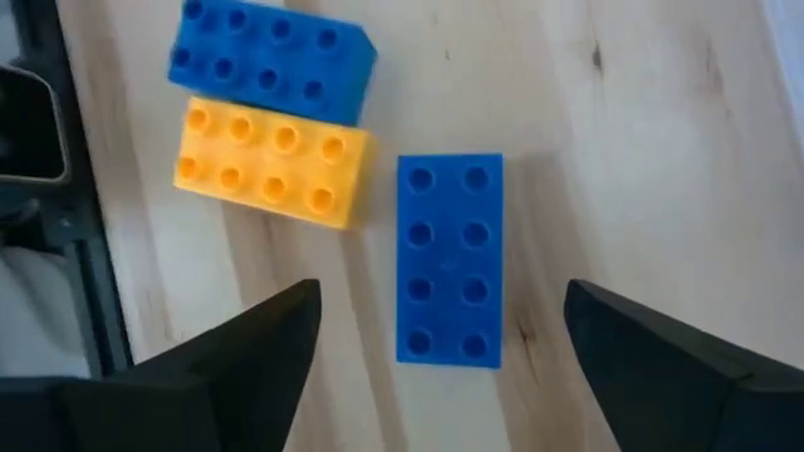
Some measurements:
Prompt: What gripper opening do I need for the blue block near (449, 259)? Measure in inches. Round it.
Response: 1 in

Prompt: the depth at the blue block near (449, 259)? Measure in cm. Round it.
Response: 11 cm

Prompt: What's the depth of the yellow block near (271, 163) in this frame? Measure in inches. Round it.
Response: 5 in

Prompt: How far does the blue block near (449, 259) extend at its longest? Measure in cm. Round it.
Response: 6 cm

